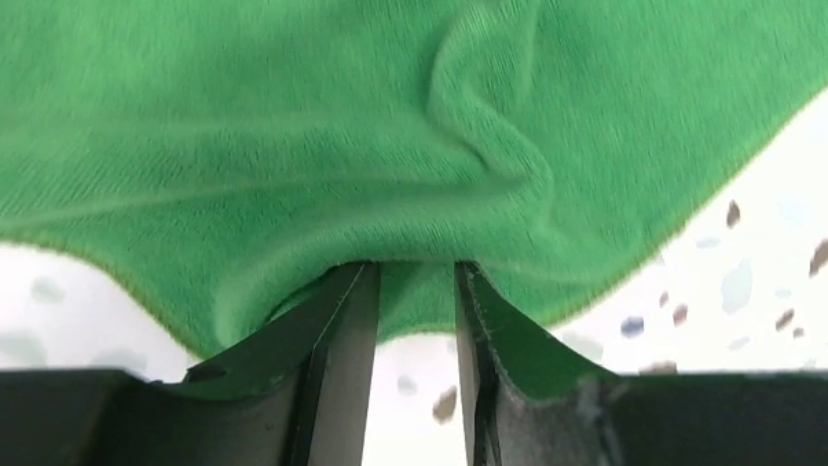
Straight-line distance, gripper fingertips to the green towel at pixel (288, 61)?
2.5 inches
